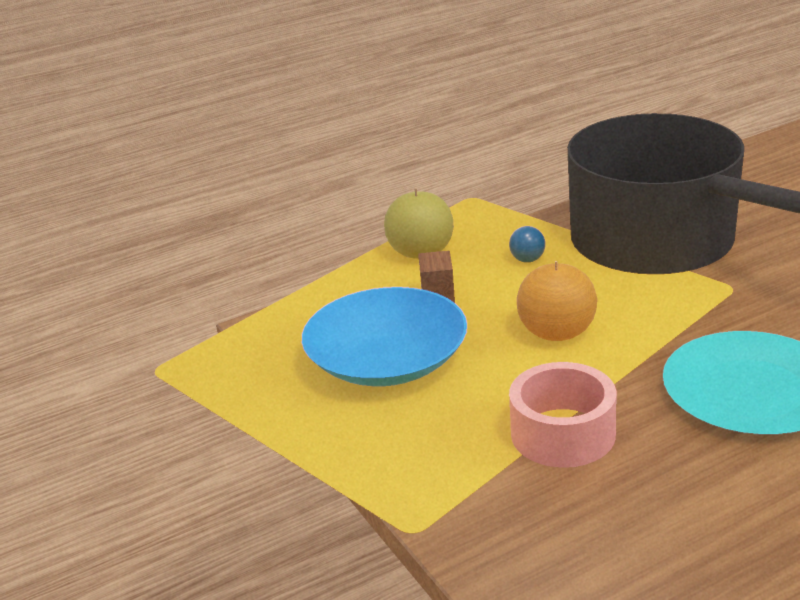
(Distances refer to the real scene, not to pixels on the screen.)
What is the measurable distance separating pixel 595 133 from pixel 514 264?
19.9 cm

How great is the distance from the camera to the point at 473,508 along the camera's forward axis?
982mm

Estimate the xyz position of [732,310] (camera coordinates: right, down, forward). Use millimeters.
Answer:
(356, 11, 1214)

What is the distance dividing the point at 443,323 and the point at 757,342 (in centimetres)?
32.0

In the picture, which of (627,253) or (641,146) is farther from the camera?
(641,146)

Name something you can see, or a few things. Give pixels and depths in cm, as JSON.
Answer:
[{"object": "block", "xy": [437, 273], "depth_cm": 123.9}, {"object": "ball", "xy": [527, 244], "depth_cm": 131.0}]

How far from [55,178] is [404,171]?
100.3 cm

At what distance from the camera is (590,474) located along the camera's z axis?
100.7 cm

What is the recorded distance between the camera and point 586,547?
930mm

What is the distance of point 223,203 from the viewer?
2.98 m

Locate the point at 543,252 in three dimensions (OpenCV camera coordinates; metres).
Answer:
(0.168, -0.056, 1.327)

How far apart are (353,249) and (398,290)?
1477mm

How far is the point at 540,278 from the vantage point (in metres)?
1.16

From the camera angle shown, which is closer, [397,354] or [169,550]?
[397,354]

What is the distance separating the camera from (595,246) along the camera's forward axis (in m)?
1.31

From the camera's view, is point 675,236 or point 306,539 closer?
point 675,236

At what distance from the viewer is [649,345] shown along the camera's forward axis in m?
1.17

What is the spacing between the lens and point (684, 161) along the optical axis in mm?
1407
